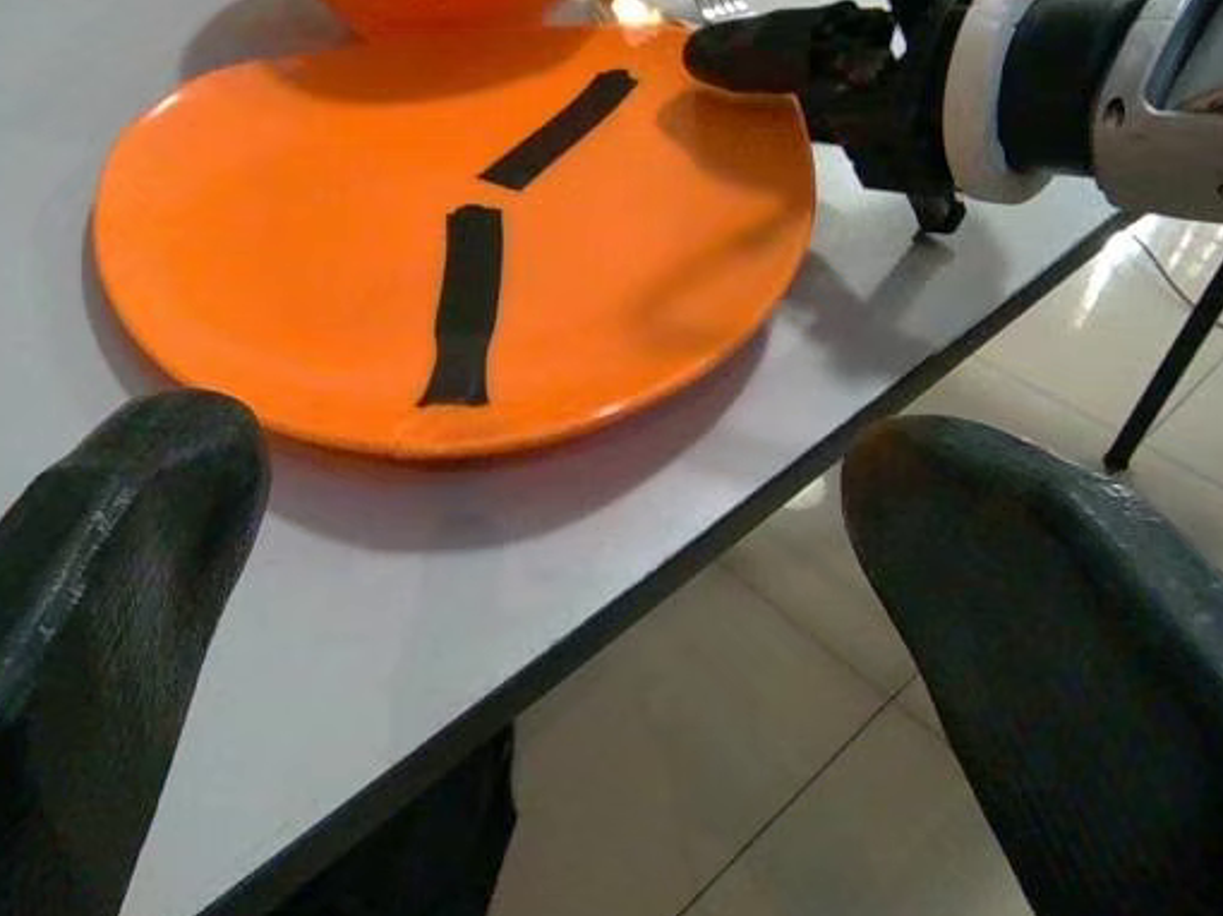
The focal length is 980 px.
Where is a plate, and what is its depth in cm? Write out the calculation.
Location: (440, 238)
Edge pixels: (98, 270), (811, 222)
Size in pixels = sqrt((811 - 98)^2 + (270 - 222)^2) = 715 px
True size ≈ 21.5 cm
Distance from the camera = focal length * true size / size in pixels = 980 * 21.5 / 715 = 29.5 cm
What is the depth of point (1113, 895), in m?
0.066
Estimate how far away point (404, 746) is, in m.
0.194
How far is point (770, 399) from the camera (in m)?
0.261
